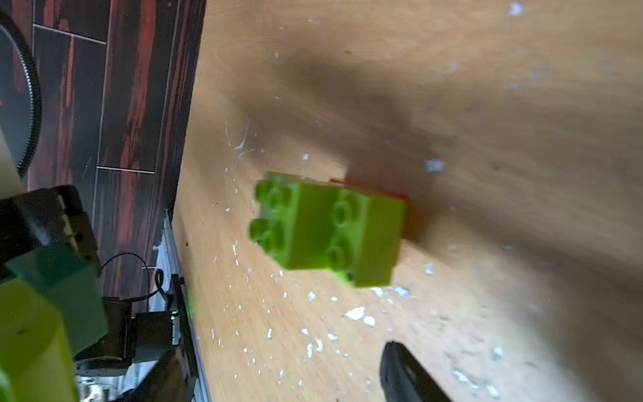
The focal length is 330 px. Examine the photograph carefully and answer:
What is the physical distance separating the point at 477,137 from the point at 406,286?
0.063 metres

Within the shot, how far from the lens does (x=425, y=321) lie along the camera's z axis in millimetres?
140

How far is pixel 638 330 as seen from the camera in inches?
3.62

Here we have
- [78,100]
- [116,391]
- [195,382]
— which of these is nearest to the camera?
[195,382]

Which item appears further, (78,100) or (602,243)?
(78,100)

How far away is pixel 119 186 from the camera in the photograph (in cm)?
67.4

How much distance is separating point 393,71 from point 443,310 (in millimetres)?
101

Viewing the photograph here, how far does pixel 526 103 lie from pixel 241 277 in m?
0.259

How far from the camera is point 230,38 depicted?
15.33 inches

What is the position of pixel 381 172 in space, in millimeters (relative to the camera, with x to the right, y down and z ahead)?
(28, -13, 162)

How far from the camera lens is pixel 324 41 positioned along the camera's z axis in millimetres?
209

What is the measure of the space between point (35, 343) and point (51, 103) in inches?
26.61

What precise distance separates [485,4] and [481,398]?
12.8 cm

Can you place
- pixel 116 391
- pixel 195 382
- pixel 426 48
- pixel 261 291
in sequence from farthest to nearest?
pixel 116 391 > pixel 195 382 > pixel 261 291 > pixel 426 48

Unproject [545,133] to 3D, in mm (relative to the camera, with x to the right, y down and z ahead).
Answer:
(67, -20, 108)

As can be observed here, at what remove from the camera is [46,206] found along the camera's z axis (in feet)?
0.511

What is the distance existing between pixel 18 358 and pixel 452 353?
0.455 feet

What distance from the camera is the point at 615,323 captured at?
0.313ft

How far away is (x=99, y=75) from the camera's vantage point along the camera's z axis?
0.573m

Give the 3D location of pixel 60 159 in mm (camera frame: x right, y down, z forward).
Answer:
(-540, -79, 598)

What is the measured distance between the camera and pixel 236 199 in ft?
1.090

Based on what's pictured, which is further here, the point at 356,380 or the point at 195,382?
the point at 195,382

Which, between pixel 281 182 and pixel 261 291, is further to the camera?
pixel 261 291
